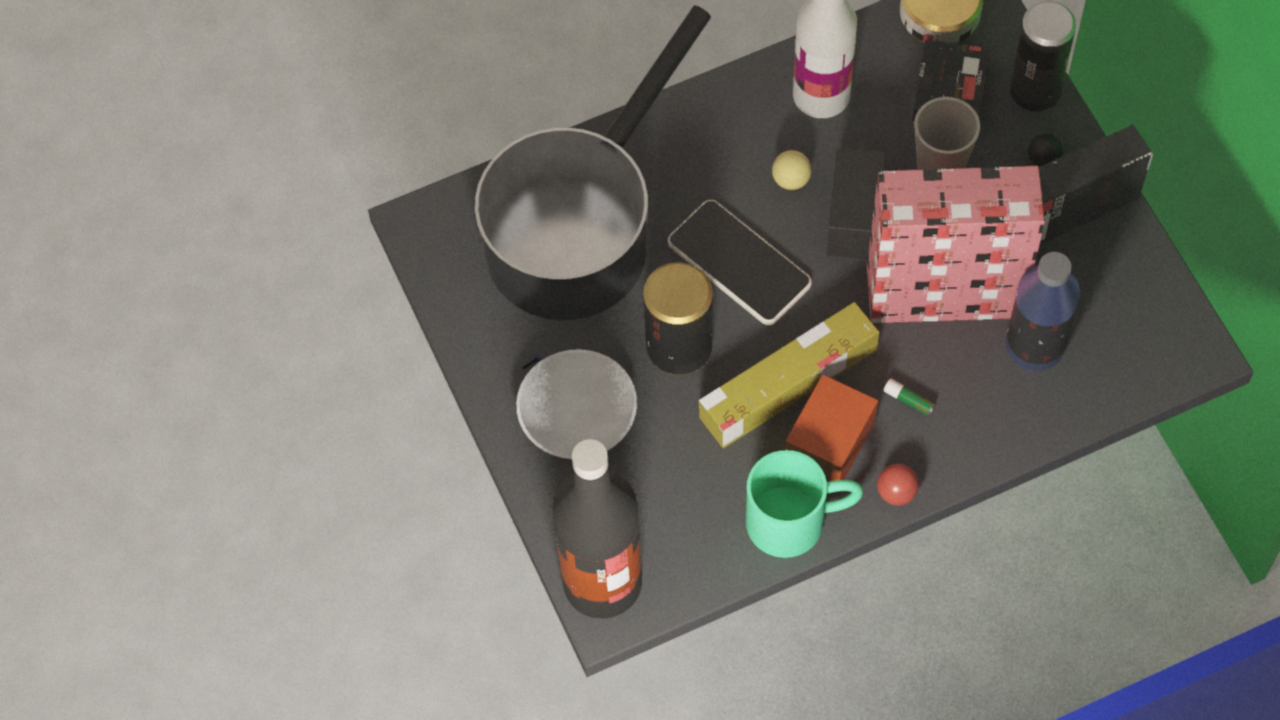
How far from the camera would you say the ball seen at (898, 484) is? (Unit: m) 2.52 m
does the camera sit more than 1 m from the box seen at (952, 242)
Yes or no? Yes
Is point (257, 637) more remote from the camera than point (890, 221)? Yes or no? Yes
